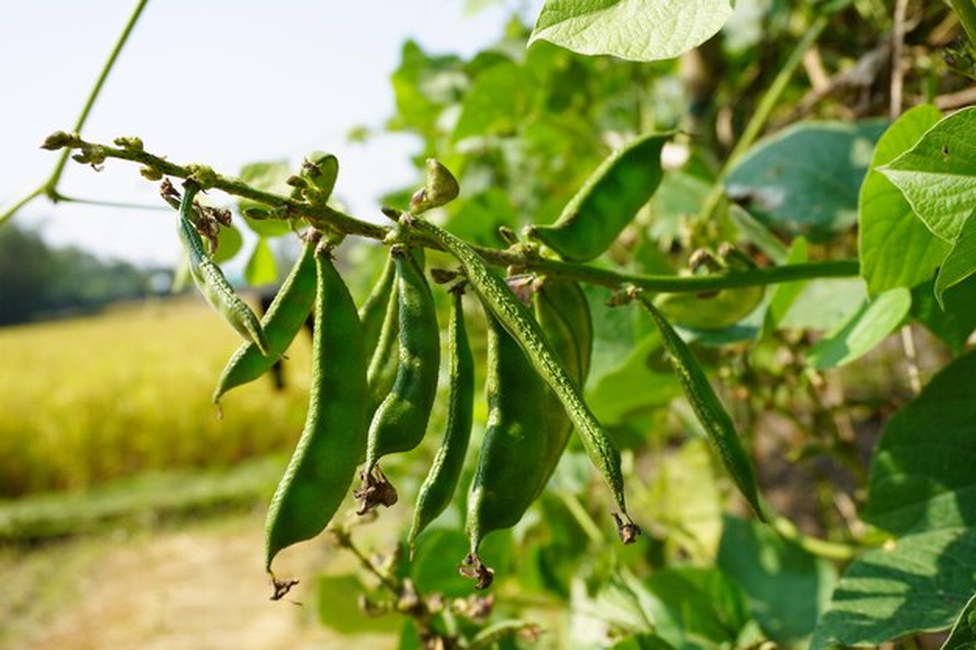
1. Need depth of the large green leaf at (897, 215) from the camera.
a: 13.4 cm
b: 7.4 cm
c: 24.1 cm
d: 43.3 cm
d
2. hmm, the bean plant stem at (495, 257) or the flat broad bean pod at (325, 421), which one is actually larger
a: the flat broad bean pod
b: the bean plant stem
b
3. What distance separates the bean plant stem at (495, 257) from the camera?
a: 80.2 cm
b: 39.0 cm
b
